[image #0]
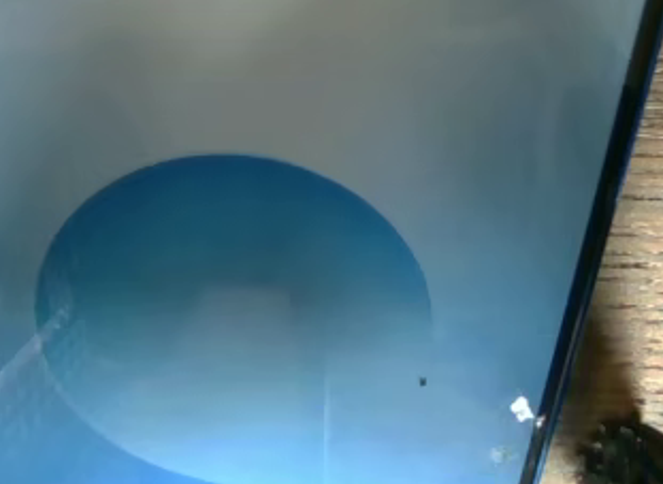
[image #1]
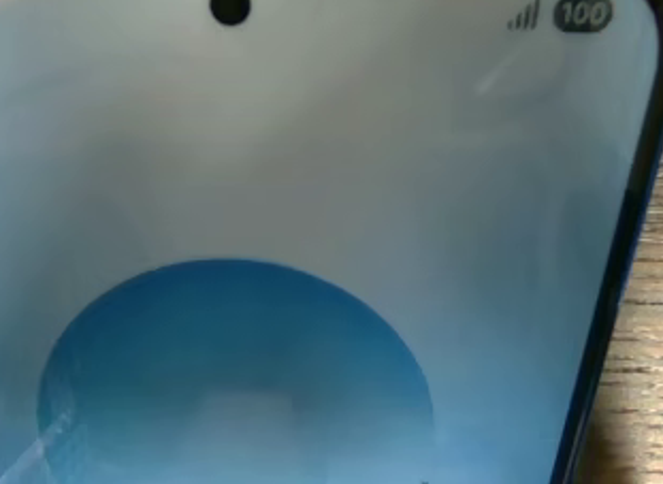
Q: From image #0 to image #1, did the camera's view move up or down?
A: up
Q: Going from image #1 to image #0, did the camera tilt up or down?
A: down
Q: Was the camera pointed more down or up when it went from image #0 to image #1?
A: up
